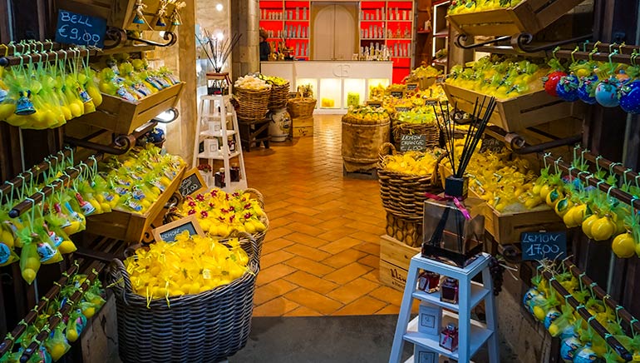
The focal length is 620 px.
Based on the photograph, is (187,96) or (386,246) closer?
(386,246)

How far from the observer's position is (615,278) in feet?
7.77

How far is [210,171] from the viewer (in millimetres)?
5754

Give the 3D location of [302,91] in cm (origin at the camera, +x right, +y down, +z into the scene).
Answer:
(-30, -153, 1059)

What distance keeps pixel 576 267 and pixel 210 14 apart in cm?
734

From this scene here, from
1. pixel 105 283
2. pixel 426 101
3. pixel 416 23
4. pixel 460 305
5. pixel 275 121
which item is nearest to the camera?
pixel 460 305

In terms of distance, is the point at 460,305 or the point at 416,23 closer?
the point at 460,305

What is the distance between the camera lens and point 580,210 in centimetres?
220

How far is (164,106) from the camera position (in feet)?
11.2

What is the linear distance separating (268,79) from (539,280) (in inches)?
272

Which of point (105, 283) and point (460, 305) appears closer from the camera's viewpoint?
point (460, 305)

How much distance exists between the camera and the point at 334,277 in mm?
4246

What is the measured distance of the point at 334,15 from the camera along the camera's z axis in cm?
1502

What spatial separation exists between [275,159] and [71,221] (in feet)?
20.4

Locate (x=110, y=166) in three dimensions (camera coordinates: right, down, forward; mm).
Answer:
(-1008, -70, 3010)

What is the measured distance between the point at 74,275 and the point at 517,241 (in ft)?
6.24

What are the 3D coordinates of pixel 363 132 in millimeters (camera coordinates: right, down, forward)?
(479, -534, 6848)

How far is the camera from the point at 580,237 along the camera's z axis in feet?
8.52

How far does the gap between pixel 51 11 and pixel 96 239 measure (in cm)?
129

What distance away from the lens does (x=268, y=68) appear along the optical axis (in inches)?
486

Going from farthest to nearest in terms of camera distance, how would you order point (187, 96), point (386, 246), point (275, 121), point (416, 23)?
point (416, 23)
point (275, 121)
point (187, 96)
point (386, 246)

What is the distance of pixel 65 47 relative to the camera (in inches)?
100

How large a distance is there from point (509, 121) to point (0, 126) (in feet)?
6.42
